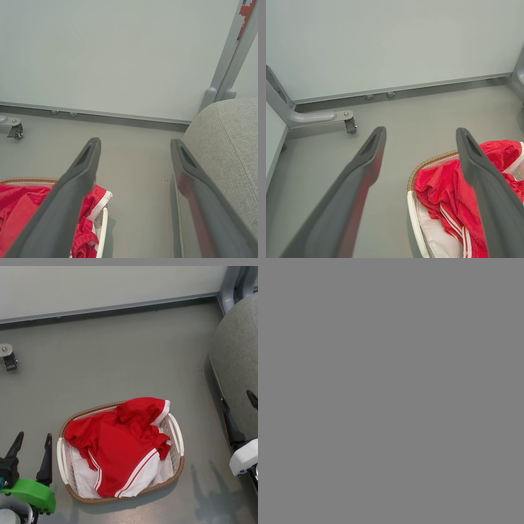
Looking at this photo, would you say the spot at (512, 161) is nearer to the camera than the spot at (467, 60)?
yes
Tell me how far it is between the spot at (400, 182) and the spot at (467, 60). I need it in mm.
518 mm
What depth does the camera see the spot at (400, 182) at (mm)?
519 mm
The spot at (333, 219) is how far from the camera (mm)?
60 mm
